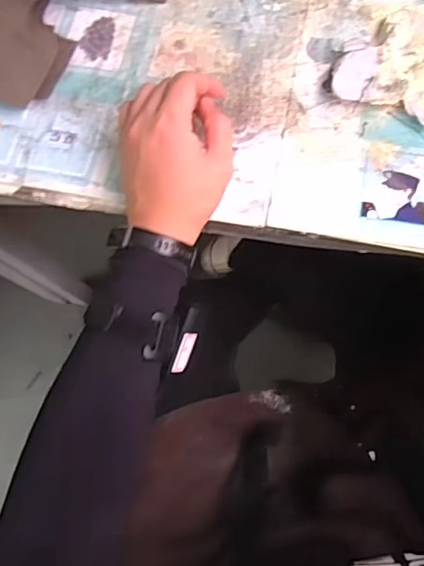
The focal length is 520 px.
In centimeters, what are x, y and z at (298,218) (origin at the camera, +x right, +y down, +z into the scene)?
(7.4, -5.6, 43.0)

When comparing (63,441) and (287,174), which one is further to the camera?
(287,174)

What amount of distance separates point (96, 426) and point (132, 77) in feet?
1.005

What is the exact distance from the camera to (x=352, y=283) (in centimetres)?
74.9

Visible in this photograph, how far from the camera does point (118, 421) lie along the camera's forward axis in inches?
15.52

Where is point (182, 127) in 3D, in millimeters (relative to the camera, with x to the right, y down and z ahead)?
(-21, -117, 385)

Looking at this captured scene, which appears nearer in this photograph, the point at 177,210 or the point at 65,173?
the point at 177,210

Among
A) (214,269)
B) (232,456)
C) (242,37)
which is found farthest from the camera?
(214,269)

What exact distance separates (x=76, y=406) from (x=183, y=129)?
8.36 inches

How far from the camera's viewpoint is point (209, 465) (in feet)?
1.945

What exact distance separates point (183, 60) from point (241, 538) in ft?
1.494

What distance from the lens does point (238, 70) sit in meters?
0.473

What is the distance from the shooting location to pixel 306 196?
1.422ft

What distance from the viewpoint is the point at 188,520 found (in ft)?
1.855

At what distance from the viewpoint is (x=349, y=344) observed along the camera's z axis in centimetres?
74.1

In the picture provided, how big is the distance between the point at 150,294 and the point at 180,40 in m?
0.260

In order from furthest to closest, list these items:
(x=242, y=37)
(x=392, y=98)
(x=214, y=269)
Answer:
1. (x=214, y=269)
2. (x=242, y=37)
3. (x=392, y=98)

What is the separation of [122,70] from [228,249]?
57.0cm

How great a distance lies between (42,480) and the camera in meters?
0.378

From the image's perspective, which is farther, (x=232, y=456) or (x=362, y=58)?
(x=232, y=456)

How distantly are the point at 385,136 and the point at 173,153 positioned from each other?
0.628 ft

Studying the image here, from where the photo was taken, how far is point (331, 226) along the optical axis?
42.5cm

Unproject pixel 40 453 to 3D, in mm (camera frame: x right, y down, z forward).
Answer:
(-114, 114, 382)
